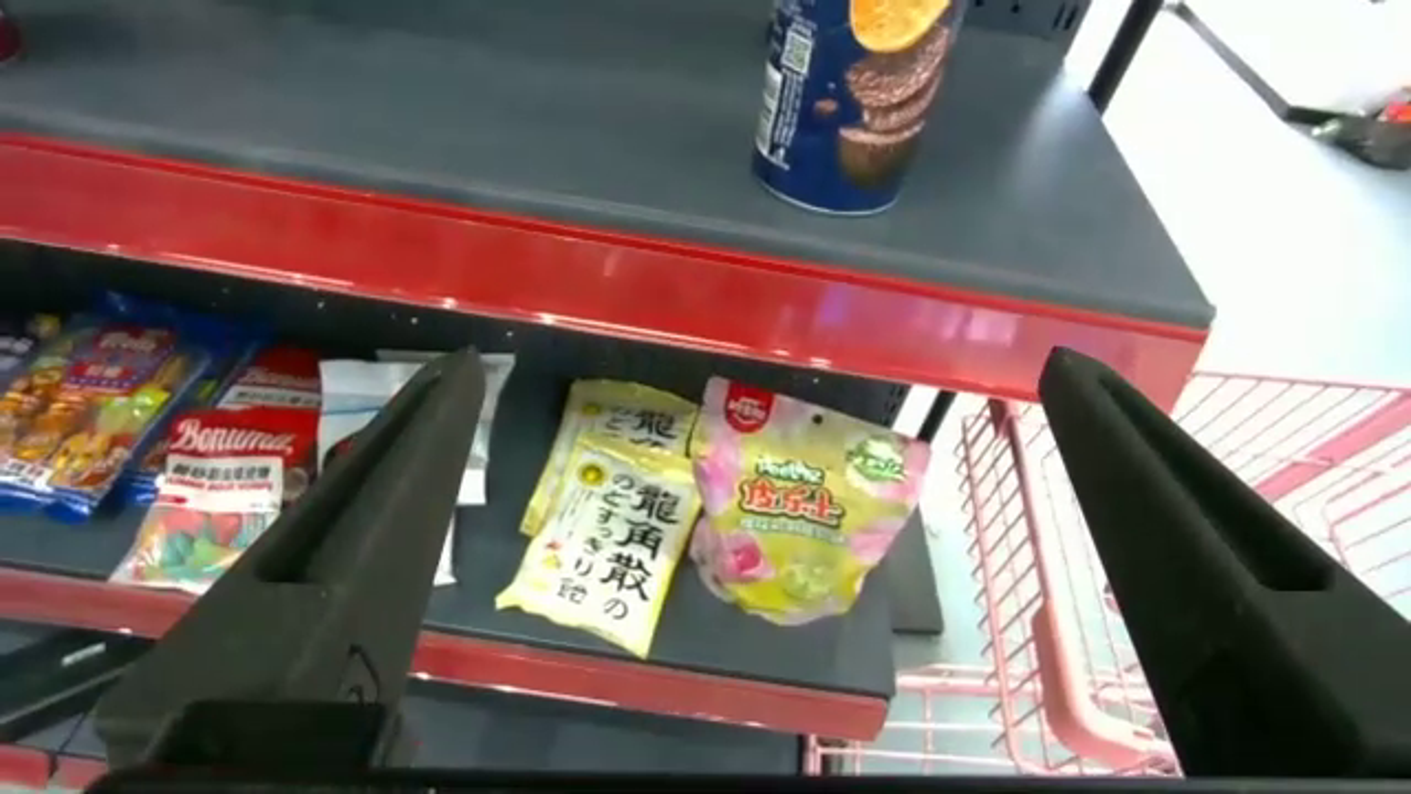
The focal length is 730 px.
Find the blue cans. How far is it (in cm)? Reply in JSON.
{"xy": [849, 89], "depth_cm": 25.8}
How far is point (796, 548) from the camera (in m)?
0.562
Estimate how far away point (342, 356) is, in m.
0.752
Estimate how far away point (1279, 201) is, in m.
2.314
